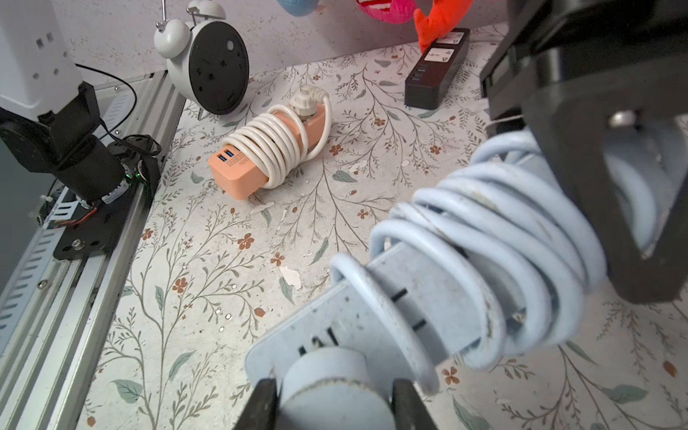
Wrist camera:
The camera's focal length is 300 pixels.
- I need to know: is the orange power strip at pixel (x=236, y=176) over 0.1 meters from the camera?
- Yes.
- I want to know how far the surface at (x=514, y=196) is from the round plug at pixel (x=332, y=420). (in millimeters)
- Roughly 96 millimeters.
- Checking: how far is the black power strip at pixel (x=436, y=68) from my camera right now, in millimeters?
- Roughly 429 millimeters.
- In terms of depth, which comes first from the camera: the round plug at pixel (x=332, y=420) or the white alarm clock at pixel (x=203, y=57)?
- The round plug.
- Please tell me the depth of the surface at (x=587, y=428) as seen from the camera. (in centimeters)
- Roughly 20.1 centimeters.
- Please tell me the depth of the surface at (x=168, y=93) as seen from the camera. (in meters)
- Roughly 0.548 meters.
